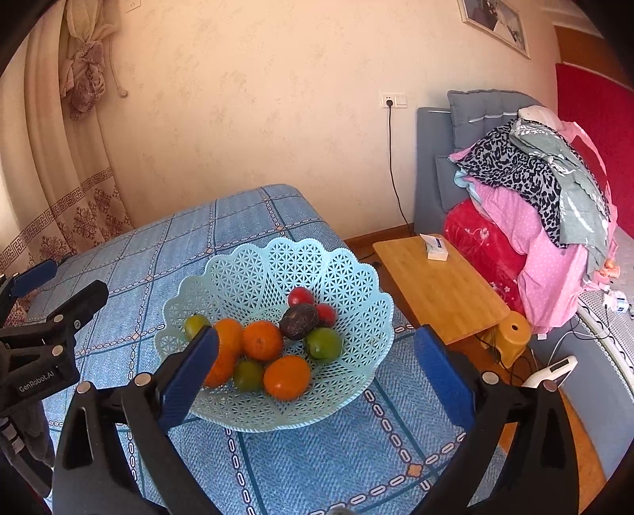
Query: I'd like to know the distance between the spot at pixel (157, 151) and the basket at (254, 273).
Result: 1097 millimeters
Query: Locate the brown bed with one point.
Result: The camera can't see the brown bed from here.
